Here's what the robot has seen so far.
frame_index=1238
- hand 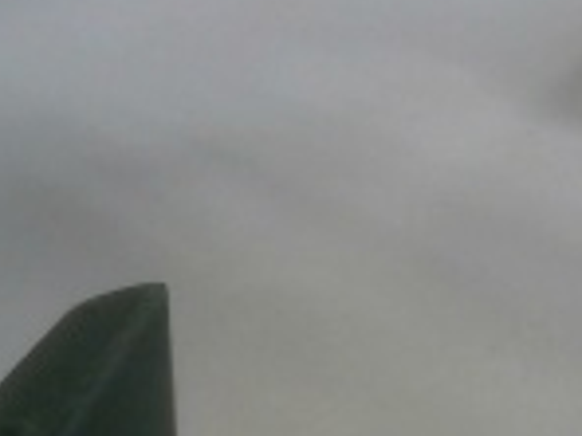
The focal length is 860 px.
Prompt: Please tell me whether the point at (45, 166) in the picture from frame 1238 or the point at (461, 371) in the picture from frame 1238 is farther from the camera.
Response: The point at (45, 166) in the picture from frame 1238.

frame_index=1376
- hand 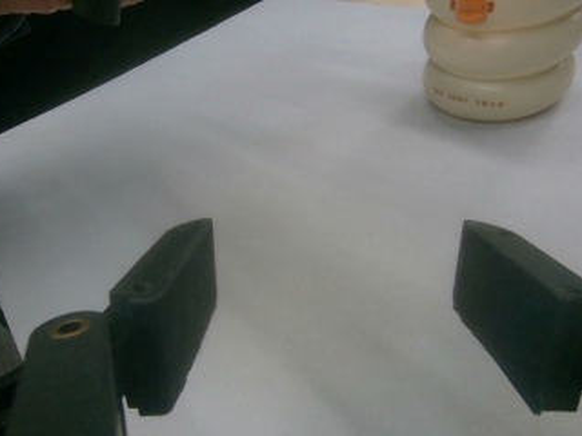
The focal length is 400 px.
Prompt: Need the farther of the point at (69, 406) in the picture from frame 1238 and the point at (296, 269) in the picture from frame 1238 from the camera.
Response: That would be the point at (296, 269) in the picture from frame 1238.

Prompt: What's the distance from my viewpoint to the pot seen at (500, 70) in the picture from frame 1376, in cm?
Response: The pot seen at (500, 70) in the picture from frame 1376 sits about 24.6 centimeters away.

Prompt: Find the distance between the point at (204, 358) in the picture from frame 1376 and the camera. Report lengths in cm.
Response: 19.8 centimeters.

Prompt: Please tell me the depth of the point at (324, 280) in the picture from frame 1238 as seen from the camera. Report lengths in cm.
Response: It's roughly 27.3 centimeters from the lens.

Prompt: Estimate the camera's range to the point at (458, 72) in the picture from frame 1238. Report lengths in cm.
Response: Around 34.9 centimeters.

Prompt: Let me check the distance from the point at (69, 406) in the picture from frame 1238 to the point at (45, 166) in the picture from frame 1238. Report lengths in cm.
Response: It comes to 30.9 centimeters.

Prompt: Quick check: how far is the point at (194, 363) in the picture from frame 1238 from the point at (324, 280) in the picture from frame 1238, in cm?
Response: 4.8 centimeters

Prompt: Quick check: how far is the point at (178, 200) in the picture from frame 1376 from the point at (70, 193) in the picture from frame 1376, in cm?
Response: approx 11.0 centimeters

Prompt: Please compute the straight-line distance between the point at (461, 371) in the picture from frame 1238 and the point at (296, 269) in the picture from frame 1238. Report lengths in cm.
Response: Somewhere around 7.2 centimeters.

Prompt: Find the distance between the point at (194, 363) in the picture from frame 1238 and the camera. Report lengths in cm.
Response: I'd estimate 26.0 centimeters.

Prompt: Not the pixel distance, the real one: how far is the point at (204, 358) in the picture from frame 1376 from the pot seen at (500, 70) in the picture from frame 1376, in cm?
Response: Around 24.6 centimeters, point to point.

